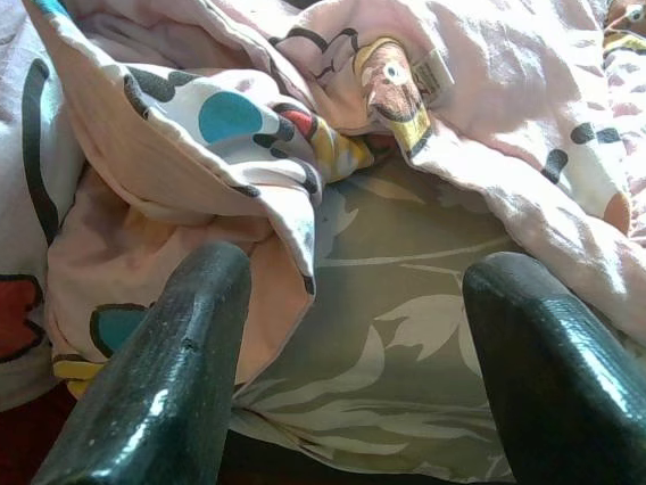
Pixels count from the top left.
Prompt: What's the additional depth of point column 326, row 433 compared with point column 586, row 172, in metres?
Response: 0.086 metres

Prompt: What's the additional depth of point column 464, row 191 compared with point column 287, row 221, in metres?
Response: 0.080 metres

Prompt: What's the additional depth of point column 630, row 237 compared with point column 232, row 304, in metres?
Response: 0.136 metres

